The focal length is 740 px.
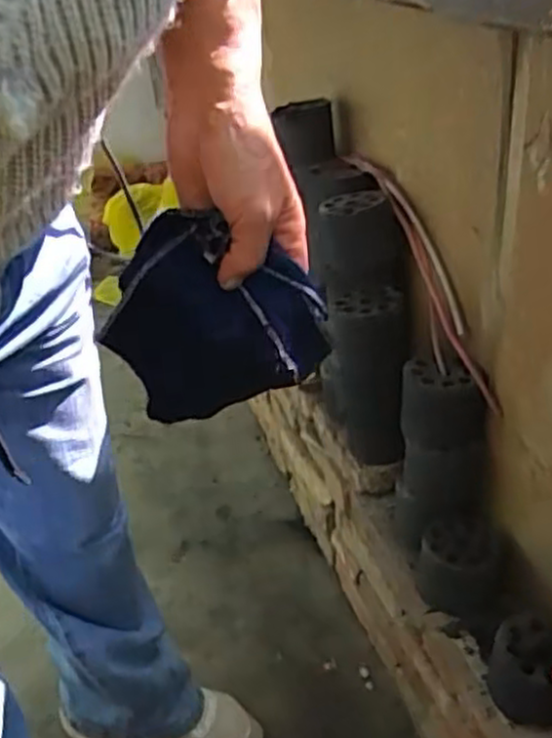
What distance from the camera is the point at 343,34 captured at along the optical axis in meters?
1.070

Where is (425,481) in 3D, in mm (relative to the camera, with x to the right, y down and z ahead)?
(181, 136, 890)

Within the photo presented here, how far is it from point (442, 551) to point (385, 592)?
0.180 m

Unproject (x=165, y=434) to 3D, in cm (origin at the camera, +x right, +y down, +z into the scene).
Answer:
(-22.4, 13.4, 149.8)

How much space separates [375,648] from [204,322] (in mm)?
742

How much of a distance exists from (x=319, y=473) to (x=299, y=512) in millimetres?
165

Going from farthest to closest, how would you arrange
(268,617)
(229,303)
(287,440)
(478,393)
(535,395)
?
1. (287,440)
2. (268,617)
3. (478,393)
4. (535,395)
5. (229,303)

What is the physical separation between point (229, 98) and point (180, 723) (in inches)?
30.46

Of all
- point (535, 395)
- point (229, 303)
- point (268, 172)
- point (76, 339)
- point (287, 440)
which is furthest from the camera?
point (287, 440)

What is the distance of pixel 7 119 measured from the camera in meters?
0.242

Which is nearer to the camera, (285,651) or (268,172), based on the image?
(268,172)

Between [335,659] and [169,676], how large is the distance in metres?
0.276

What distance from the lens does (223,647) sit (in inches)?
42.29

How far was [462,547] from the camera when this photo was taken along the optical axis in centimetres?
83.6

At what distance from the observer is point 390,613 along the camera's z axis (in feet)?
3.223

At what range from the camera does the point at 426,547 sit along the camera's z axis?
2.810ft

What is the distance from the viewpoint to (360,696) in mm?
1001

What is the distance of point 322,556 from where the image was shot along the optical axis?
122.7 centimetres

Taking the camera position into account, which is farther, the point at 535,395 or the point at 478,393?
the point at 478,393

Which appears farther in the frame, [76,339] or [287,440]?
[287,440]

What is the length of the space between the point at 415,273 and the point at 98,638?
1.949 feet

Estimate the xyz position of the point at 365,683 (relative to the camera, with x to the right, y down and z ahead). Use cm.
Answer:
(12.5, 44.2, 101.8)

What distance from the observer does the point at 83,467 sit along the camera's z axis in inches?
26.73
